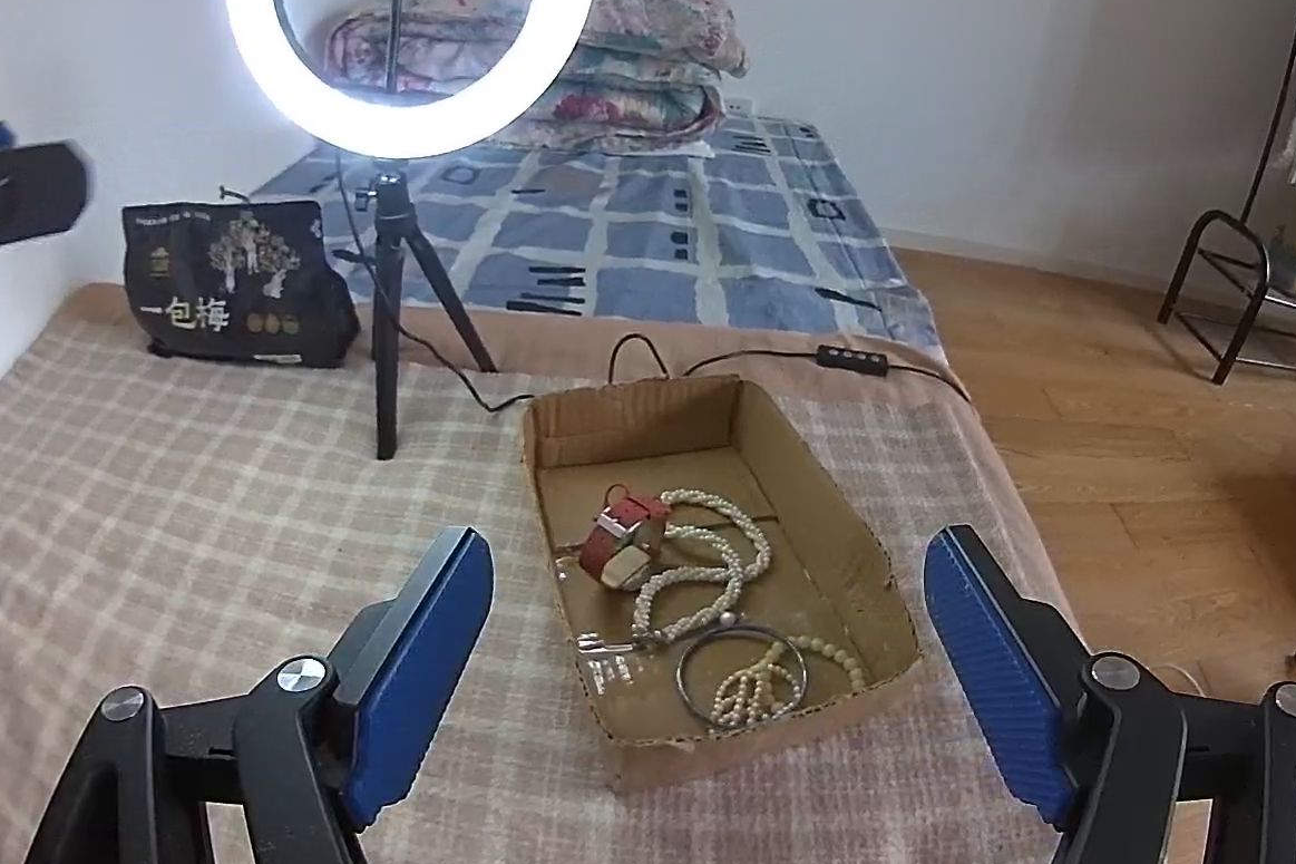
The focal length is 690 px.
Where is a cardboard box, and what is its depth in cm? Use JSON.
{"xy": [712, 434], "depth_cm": 51.0}
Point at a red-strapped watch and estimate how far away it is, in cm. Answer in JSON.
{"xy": [625, 539], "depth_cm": 36.4}
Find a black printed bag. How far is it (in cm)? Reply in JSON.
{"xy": [223, 282], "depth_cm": 49.0}
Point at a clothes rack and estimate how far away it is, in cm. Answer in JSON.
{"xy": [1245, 272], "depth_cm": 145.4}
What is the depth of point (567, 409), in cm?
46.1
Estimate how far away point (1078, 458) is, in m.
1.101
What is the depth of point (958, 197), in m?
1.734
